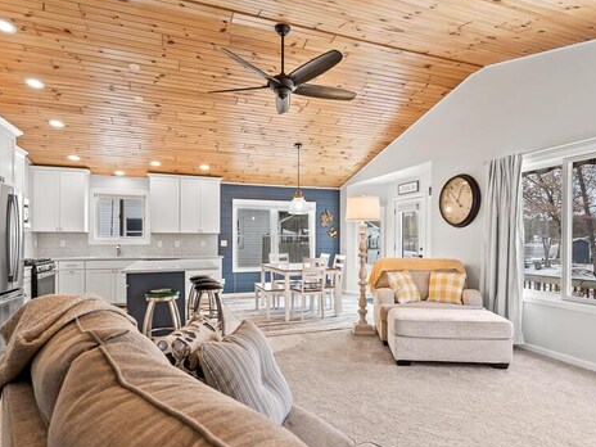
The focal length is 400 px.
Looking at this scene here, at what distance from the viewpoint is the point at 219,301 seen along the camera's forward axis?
14.7 ft

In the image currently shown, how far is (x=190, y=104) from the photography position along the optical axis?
5112 mm

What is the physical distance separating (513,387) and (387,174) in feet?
14.1

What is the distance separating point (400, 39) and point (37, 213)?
6.05 meters

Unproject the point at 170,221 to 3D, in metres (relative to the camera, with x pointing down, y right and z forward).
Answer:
(-0.02, -2.25, 7.34)

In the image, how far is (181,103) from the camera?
508 cm

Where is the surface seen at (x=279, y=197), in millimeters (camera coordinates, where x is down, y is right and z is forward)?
(-535, -370, 8464)

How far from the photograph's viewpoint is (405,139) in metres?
6.20

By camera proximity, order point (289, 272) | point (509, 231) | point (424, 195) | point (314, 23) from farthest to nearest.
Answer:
point (424, 195), point (289, 272), point (509, 231), point (314, 23)

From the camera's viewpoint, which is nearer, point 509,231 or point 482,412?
point 482,412

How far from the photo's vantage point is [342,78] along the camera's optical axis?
4.62 m

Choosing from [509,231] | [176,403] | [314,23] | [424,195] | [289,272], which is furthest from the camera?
[424,195]

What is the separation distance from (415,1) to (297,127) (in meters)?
2.91

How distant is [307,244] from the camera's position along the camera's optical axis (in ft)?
28.7

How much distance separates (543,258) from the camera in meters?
4.13

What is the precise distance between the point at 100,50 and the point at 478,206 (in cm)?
431

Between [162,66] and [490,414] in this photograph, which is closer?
[490,414]

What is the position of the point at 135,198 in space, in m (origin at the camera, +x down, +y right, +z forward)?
(-0.43, -2.89, 7.49)

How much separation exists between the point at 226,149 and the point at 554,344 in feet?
16.8

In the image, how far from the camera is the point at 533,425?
2376mm

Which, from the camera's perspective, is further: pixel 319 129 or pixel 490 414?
pixel 319 129

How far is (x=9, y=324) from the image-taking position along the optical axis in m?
1.69

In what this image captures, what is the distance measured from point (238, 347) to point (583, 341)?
3.60 meters
